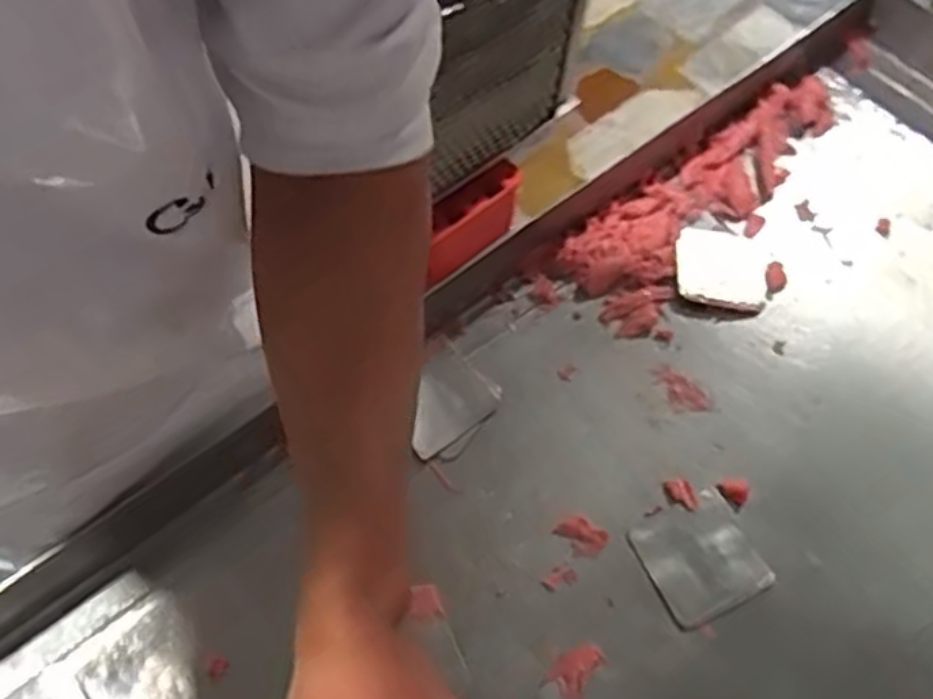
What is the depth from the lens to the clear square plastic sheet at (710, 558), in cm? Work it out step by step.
Opposite edges: (672, 506), (731, 609)
Real size across the line of sight ~ 9.1 cm
Apparent size = sqrt((731 - 672)**2 + (609 - 506)**2) = 119 px
Focal length ~ 880 px
Distance from the camera = focal length * real size / apparent size = 880 * 9.1 / 119 = 67.3 cm
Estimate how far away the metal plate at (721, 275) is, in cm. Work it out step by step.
Opposite edges: (675, 262), (768, 262)
Real size across the line of sight ~ 8.5 cm
Apparent size = 768 - 675 = 93 px
Distance from the camera = focal length * real size / apparent size = 880 * 8.5 / 93 = 80.4 cm
